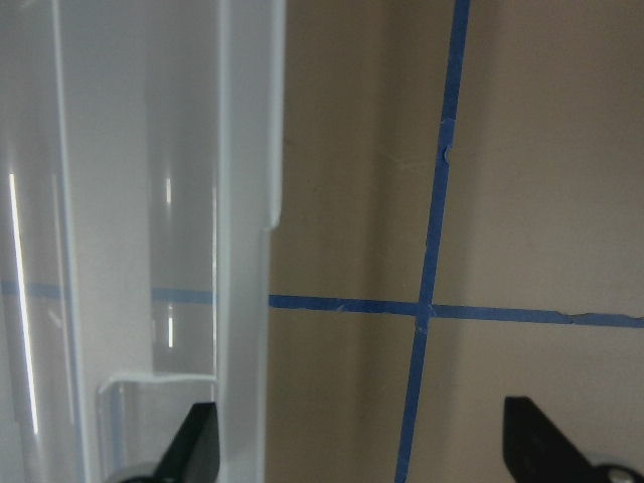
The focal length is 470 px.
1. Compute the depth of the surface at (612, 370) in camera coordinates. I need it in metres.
0.367
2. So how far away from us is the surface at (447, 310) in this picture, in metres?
0.349
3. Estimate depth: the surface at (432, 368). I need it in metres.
0.359
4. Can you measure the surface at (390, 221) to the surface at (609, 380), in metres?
0.221
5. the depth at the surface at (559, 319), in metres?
0.355
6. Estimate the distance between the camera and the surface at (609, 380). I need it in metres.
0.369
